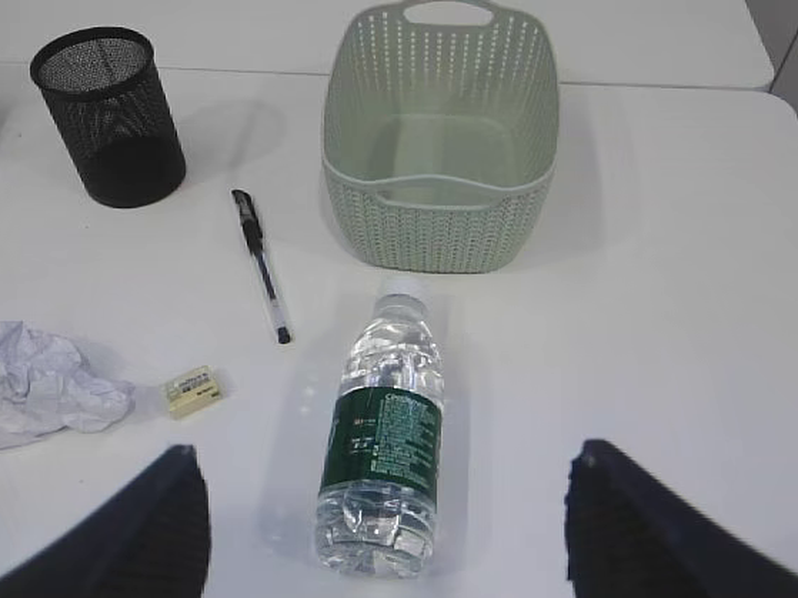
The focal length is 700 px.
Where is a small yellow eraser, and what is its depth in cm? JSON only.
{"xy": [192, 391], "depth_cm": 42.5}
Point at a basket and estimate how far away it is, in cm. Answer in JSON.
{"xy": [441, 113], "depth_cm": 59.7}
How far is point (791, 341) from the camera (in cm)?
45.4
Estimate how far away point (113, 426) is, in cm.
42.7
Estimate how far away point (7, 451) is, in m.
0.417
